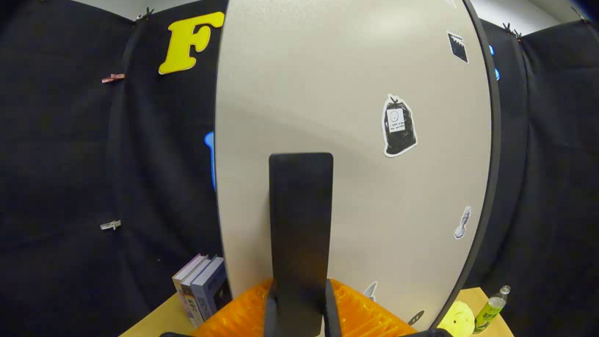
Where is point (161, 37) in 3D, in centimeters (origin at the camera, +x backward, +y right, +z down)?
(-76.8, -59.9, -66.2)

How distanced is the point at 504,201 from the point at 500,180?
116mm

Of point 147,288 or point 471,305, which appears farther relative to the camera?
point 147,288

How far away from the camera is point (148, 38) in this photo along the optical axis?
77.2 centimetres

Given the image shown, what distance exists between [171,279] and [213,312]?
562 mm

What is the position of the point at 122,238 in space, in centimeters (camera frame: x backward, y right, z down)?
(-77.7, -75.3, 32.4)

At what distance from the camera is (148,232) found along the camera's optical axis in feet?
2.73

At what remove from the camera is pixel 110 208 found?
74.7 centimetres

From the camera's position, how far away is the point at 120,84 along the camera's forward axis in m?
0.77

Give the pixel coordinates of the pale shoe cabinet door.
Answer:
[343,90]

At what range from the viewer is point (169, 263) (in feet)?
2.81

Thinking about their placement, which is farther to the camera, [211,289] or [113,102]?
[113,102]

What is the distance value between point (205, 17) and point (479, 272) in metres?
1.76

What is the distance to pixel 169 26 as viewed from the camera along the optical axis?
29.95 inches

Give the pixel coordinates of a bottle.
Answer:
[490,309]

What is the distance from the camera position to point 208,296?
0.46 meters

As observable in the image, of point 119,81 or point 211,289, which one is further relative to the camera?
point 119,81

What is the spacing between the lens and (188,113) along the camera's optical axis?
0.79m

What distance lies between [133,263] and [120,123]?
2.239ft
